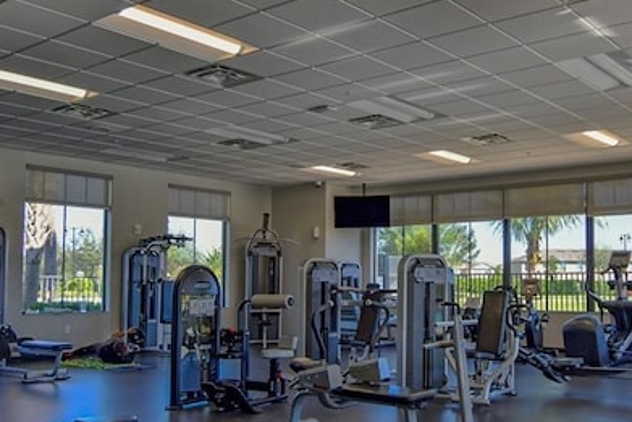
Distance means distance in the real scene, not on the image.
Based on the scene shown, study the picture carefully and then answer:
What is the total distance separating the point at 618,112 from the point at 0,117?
270 inches

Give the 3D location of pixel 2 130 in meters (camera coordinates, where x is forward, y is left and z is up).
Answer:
(8.82, 3.83, 0.98)

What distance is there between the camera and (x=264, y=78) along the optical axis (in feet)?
20.8

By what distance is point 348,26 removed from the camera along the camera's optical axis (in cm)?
502

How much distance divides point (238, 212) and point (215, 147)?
349cm

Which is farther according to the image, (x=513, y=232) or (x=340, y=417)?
(x=513, y=232)

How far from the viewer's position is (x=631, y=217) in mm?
10032

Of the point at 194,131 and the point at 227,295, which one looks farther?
the point at 227,295

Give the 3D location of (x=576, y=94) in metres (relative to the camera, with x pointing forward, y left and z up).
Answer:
(6.52, -2.53, 1.13)

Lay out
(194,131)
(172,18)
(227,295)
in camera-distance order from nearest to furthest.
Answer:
(172,18)
(194,131)
(227,295)

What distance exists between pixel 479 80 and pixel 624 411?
323cm

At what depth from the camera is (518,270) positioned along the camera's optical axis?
11.3 metres

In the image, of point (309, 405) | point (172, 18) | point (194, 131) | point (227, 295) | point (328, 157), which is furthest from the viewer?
point (227, 295)

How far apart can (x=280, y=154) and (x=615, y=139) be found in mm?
4575

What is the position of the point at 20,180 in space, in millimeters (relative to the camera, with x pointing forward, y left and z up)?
(10139, 4175, 419)

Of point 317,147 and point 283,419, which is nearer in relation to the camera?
point 283,419

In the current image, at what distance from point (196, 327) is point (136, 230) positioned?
5281 mm

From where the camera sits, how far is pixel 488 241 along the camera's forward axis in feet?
38.5

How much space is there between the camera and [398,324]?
504 centimetres

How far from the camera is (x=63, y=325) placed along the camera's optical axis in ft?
34.2

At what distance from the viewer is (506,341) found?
6436 millimetres

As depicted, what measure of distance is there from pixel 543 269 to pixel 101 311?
7.11m

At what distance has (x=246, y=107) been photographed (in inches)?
290
